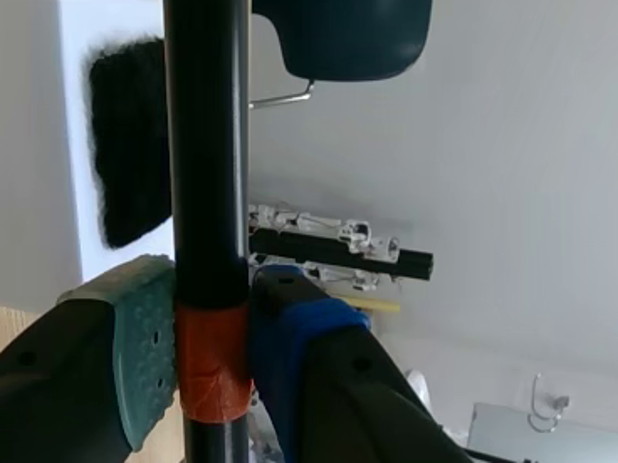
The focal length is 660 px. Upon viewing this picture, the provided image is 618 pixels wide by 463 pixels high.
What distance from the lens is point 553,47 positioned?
143.0 cm

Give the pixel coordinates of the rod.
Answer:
(202, 71)

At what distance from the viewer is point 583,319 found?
2.238 metres

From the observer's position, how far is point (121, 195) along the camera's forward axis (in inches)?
12.58

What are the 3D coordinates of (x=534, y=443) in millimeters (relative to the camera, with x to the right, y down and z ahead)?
(841, 793, 2444)

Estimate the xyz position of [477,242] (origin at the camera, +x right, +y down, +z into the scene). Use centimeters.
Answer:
(52.0, 3.6, 206.5)

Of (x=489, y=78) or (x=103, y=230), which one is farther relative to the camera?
(x=489, y=78)

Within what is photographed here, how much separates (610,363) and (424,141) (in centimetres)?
125.6

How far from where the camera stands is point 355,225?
186.5 centimetres

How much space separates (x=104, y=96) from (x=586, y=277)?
1978 millimetres

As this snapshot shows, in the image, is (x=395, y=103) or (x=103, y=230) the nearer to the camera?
(x=103, y=230)

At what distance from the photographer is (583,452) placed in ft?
7.848

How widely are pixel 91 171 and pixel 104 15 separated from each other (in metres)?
0.071

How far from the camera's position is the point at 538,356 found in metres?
2.542

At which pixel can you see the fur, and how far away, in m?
[128, 145], 0.320 m

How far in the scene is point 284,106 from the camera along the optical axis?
1.819 m

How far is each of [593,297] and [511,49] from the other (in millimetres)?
1002

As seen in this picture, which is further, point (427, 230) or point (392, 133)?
point (427, 230)

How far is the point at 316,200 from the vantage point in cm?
214.3
